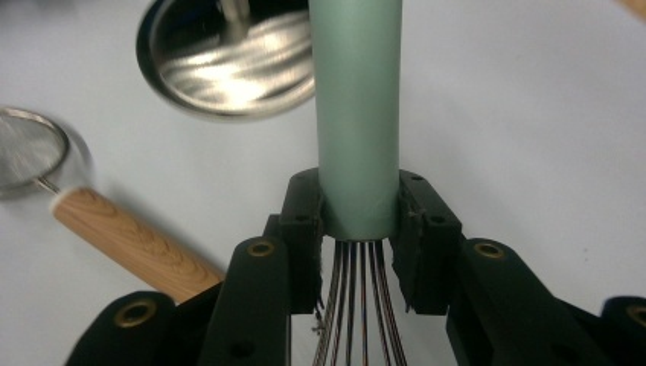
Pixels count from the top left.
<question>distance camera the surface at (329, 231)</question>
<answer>Approximately 9.4 centimeters.</answer>
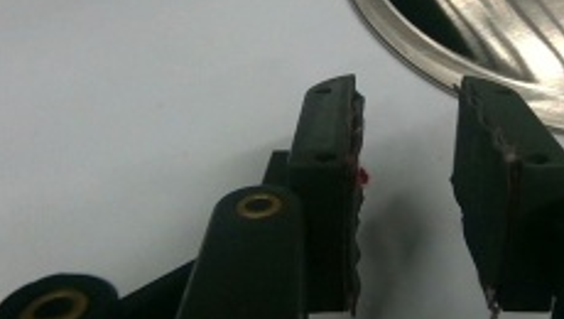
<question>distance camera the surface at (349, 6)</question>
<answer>Approximately 15.1 centimeters.</answer>
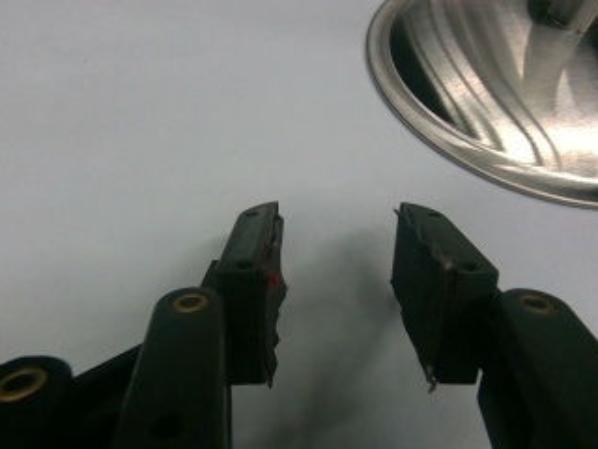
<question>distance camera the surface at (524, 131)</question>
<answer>Approximately 14.2 centimeters.</answer>
